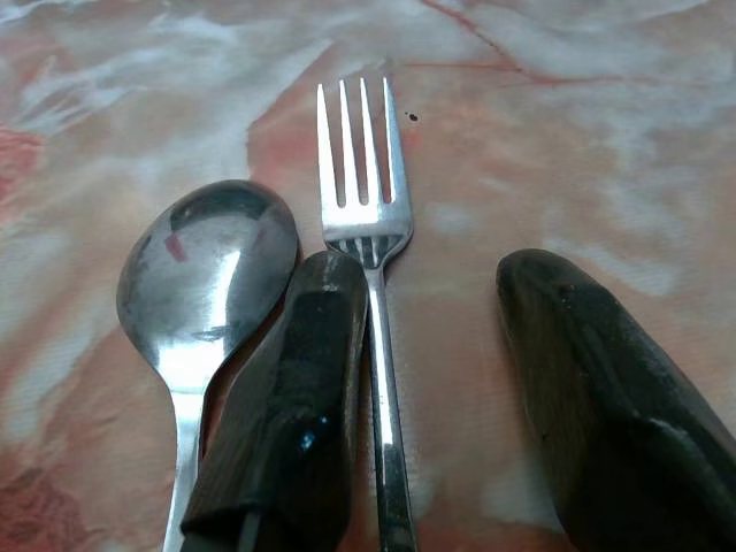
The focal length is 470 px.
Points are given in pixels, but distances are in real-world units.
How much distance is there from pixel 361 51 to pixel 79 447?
0.494 feet

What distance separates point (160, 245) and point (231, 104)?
67 mm

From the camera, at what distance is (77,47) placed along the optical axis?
0.182 m

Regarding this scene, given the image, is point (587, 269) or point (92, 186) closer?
point (587, 269)

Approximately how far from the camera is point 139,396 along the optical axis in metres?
0.099

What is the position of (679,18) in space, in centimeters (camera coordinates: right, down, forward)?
(11.8, -9.6, 17.5)

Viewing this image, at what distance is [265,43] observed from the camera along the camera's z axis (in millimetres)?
176

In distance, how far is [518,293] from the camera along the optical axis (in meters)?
0.098

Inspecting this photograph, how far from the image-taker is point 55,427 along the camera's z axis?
96 millimetres

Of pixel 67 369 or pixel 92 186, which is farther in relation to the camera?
pixel 92 186

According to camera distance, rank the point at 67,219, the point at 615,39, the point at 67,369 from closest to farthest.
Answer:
1. the point at 67,369
2. the point at 67,219
3. the point at 615,39

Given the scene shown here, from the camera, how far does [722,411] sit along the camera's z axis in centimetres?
9.1

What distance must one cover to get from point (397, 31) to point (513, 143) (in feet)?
0.239

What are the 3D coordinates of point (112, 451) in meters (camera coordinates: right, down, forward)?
(-0.052, 0.036, 0.094)

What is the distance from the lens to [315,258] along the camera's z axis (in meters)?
0.108

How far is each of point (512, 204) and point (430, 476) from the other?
74 mm

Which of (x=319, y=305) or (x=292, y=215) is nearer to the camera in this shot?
(x=319, y=305)

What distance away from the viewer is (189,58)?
173 millimetres

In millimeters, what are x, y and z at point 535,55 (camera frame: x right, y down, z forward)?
(60, -77, 165)

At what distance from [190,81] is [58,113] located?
46mm

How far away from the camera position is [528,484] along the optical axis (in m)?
0.086

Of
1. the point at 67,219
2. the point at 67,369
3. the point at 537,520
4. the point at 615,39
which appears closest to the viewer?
the point at 537,520
